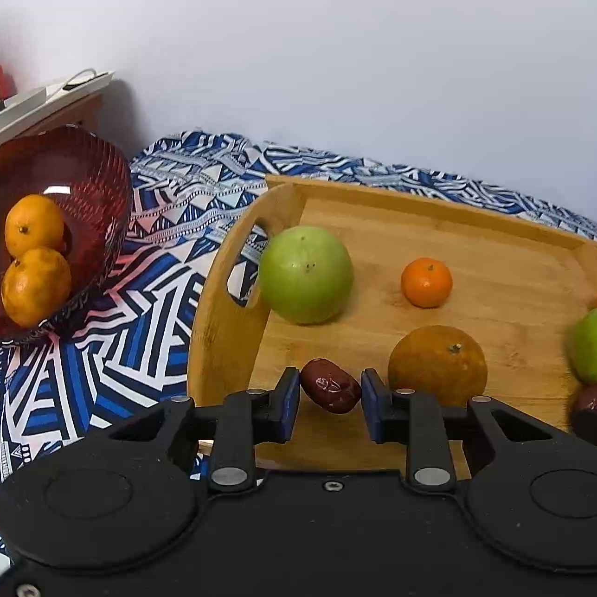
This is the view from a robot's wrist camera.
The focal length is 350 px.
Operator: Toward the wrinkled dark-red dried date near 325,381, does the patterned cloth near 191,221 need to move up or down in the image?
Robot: down
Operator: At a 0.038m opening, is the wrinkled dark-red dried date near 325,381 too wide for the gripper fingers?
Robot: no
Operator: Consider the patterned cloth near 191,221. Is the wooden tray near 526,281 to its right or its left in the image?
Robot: right
